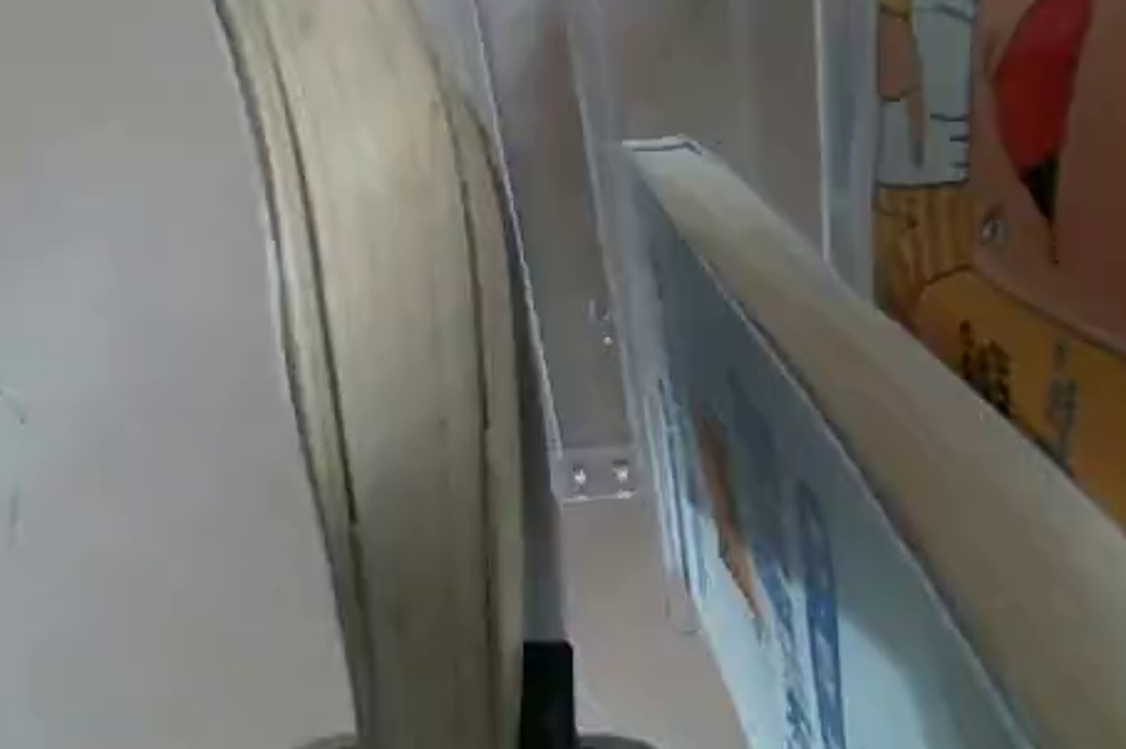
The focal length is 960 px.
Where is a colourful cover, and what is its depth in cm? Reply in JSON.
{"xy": [1065, 120], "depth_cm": 11.7}
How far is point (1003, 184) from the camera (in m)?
0.13
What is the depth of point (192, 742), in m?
0.58
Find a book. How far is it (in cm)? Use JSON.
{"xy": [373, 365], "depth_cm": 9.1}
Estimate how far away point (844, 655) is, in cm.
16.8
